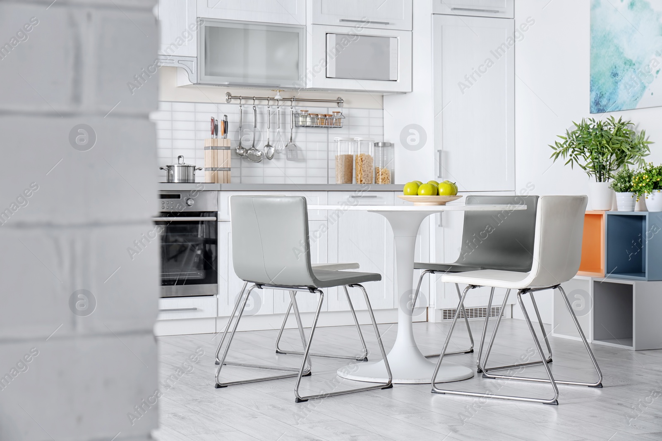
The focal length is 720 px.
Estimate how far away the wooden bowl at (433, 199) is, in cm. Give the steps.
Edge pixels: (397, 197), (462, 197)
True size ≈ 26.7 cm
Size in pixels = 462 − 397 = 65 px
Distance from the camera = focal length × true size ÷ size in pixels = 720 × 26.7 ÷ 65 = 295.8 cm
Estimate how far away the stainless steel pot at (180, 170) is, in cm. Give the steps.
Edge pixels: (159, 167), (202, 168)
True size ≈ 26.2 cm
Size in pixels = √((202 − 159)² + (168 − 167)²) = 43 px
Distance from the camera = focal length × true size ÷ size in pixels = 720 × 26.2 ÷ 43 = 438.7 cm
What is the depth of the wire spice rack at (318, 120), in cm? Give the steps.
Edge pixels: (293, 116), (344, 118)
True size ≈ 36.9 cm
Size in pixels = √((344 − 293)² + (118 − 116)²) = 51 px
Distance from the camera = focal length × true size ÷ size in pixels = 720 × 36.9 ÷ 51 = 520.9 cm
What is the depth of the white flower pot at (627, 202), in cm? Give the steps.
Edge pixels: (616, 201), (636, 201)
True size ≈ 10.7 cm
Size in pixels = 636 − 616 = 20 px
Distance from the camera = focal length × true size ÷ size in pixels = 720 × 10.7 ÷ 20 = 385.2 cm
